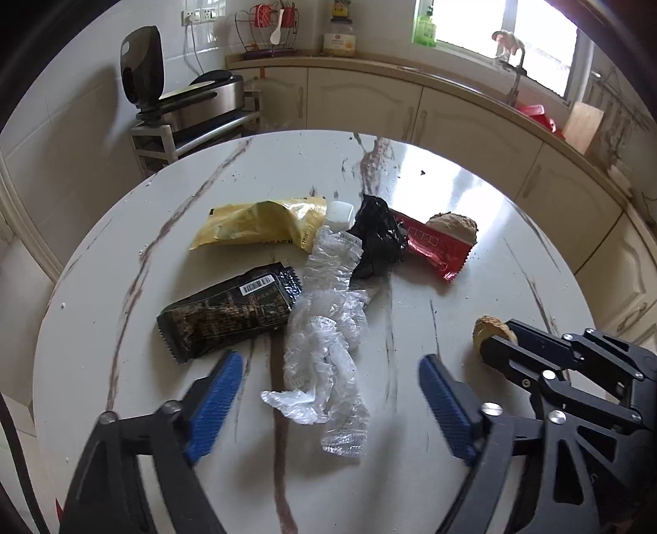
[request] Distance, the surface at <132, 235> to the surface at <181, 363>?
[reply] Around 6.2 inches
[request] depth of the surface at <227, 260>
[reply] Around 7.4 inches
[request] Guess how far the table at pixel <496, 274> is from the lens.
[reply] Around 7.8 inches
